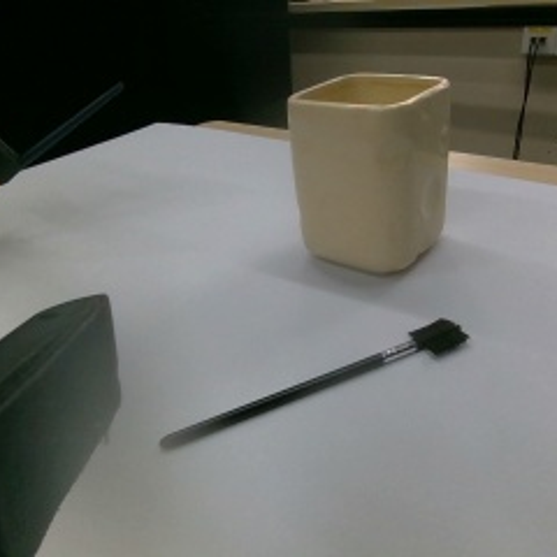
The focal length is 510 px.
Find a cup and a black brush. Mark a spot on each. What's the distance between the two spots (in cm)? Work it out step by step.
Cup: pixel (367, 121), depth ~ 27.3 cm
Black brush: pixel (437, 340), depth ~ 27.0 cm
Gap in the image plane ~ 12.4 cm
Depth gap = 27.3 - 27.0 = 0.3 cm
Total distance = sqrt(gap in the image plane**2 + depth gap**2) = sqrt(12.4**2 + 0.3**2) = 12.4 cm
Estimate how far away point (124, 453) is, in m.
0.226
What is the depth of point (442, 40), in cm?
146.2
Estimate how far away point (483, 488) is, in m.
0.196
